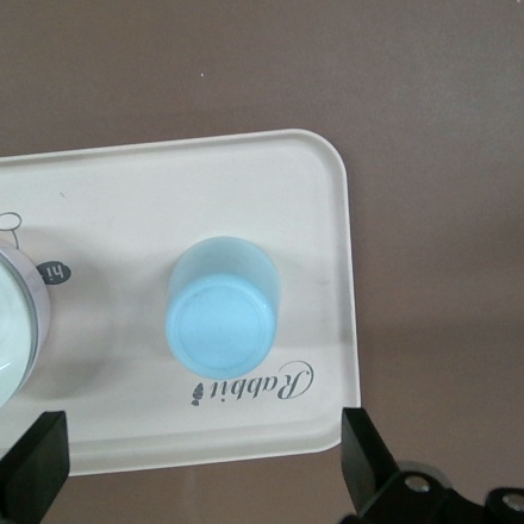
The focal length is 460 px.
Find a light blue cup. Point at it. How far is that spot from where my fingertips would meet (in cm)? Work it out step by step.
Where the fingertips would meet: at (207, 417), depth ≈ 16.4 cm
Light blue cup: at (225, 280), depth ≈ 23.0 cm
Ahead = object depth - fingertip depth = 23.0 - 16.4 = 6.6 cm
Right of the fingertips ≈ 0.5 cm
Down from the fingertips ≈ -4.4 cm
Total distance = sqrt(ahead^2 + right^2 + down^2) = sqrt(6.6^2 + 0.5^2 + (-4.4)^2) = 7.9 cm
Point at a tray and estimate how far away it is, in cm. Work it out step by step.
Pixel: (106, 217)
Edges: (105, 147), (136, 468)
Span in the image = sqrt((136 - 105)^2 + (468 - 147)^2) = 322 px
Physical span ≈ 22.5 cm
Depth = focal length * physical span / span in the image = 460 * 22.5 / 322 = 32.1 cm
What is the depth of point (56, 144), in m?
0.30
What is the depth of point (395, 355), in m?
0.32
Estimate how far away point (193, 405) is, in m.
0.32
